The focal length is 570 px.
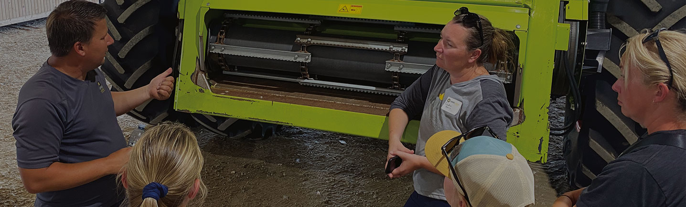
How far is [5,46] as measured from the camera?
6.42 meters

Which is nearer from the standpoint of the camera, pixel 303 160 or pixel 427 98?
pixel 427 98

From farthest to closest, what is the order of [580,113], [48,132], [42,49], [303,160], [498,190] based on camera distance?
[42,49]
[303,160]
[580,113]
[48,132]
[498,190]

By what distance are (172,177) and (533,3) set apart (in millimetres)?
1688

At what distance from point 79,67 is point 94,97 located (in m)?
0.14

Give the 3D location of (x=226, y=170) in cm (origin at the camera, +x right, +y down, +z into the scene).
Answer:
(-70, 41, 340)

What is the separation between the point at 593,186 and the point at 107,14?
2545 mm

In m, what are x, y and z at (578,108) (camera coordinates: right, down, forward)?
(1.08, 0.02, 2.59)

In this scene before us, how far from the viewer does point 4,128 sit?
156 inches

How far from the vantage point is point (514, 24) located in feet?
7.81

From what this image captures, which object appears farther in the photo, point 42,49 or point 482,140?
point 42,49

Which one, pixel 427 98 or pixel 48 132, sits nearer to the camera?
pixel 48 132

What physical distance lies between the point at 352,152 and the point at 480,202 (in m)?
2.40

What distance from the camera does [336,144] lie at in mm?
3861

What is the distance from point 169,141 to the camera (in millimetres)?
1495

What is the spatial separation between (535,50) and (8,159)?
3118 mm

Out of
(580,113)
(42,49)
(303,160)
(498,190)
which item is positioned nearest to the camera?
(498,190)

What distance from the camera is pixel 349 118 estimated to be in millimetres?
2600

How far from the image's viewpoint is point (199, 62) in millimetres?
2832

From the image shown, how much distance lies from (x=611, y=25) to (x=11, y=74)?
5.14 meters

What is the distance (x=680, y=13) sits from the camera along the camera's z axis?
2.58 metres

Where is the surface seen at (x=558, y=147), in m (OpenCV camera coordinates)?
(1.50, 0.31, 3.94)

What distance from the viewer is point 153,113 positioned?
3.33 meters
